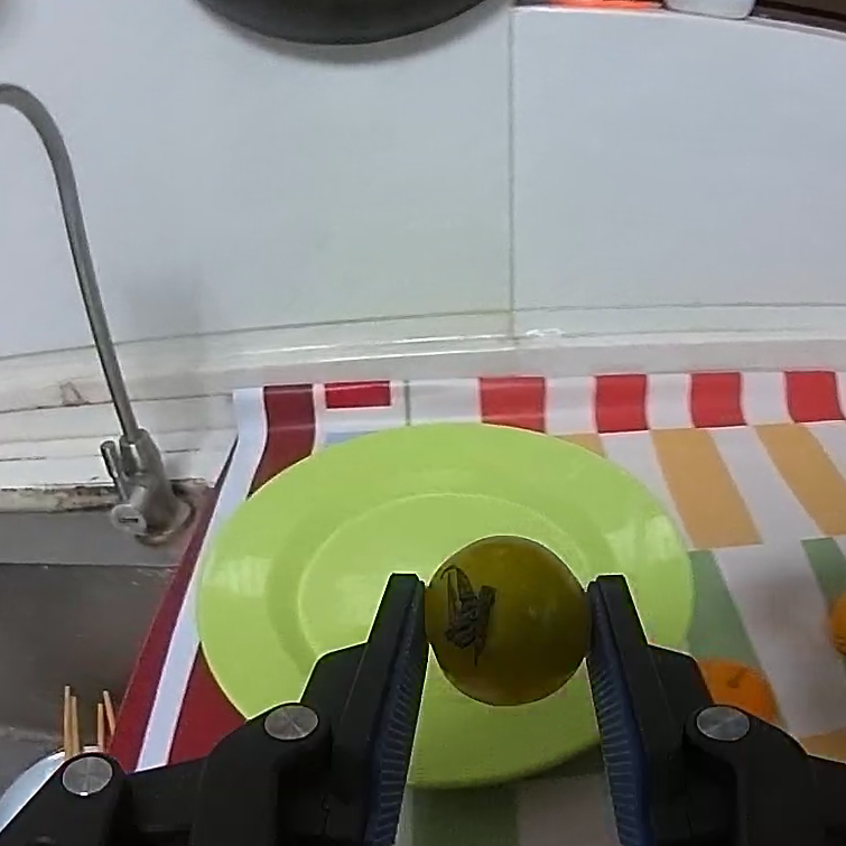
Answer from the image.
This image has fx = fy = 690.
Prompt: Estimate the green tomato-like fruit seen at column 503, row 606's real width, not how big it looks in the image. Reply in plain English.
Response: 0.027 m or so.

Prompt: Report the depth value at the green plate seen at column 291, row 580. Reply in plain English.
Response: About 0.303 m.

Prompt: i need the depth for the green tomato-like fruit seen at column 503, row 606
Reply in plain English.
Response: The camera is 0.108 m from the green tomato-like fruit seen at column 503, row 606.

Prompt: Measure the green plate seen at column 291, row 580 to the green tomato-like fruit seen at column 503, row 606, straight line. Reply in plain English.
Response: My estimate is 0.224 m.

